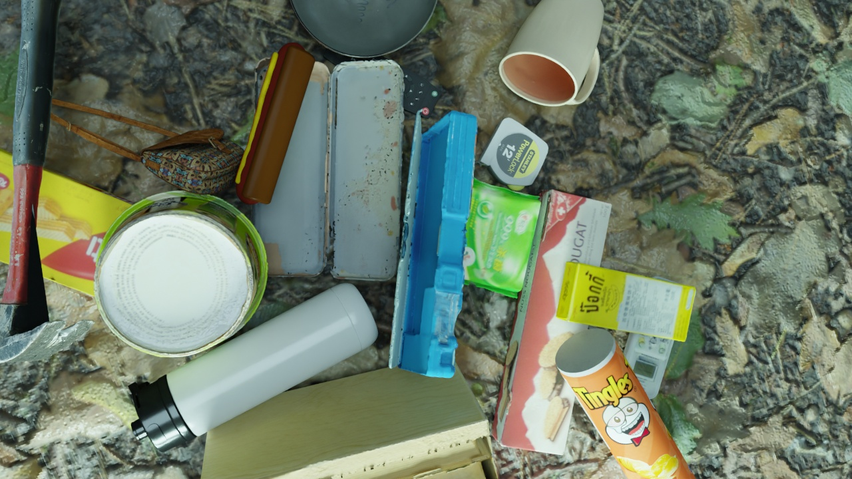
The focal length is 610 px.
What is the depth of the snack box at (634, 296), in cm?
63.7
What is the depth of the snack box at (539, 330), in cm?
65.0
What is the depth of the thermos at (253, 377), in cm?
58.7
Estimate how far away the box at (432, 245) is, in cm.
58.4
